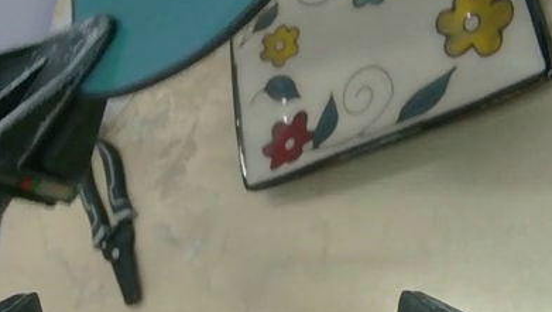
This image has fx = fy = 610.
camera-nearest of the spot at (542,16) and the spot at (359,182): The spot at (542,16).
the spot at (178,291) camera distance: 47.5 centimeters.
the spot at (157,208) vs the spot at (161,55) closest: The spot at (161,55).
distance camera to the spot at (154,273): 49.8 centimeters.
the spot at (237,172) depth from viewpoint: 47.0 centimeters.
